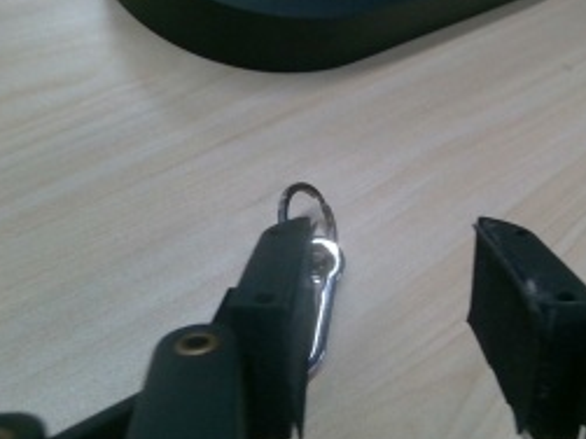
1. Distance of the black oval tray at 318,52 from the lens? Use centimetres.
approx. 21.2 centimetres
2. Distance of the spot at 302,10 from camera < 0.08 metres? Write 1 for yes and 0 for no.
0
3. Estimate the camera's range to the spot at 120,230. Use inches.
approx. 6.8 inches
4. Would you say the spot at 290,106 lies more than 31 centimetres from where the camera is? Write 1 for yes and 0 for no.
0
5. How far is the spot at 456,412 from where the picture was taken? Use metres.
approx. 0.159 metres
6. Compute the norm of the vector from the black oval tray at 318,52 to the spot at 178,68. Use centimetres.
approx. 5.7 centimetres
